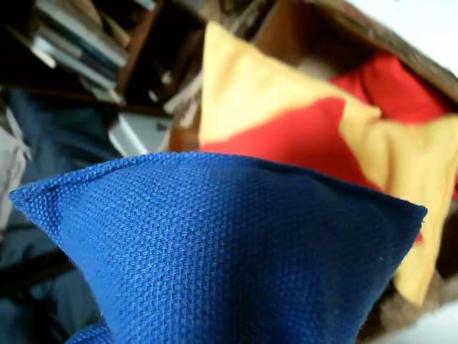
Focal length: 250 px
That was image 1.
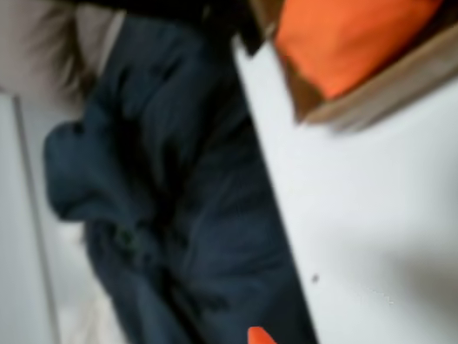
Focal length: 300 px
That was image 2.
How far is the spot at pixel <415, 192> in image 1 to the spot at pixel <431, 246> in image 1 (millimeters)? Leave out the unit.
25
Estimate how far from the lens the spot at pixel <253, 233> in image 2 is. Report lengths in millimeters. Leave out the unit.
334
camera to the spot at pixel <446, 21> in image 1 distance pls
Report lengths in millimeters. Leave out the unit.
157
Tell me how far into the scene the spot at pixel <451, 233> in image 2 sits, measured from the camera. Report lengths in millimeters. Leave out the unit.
189
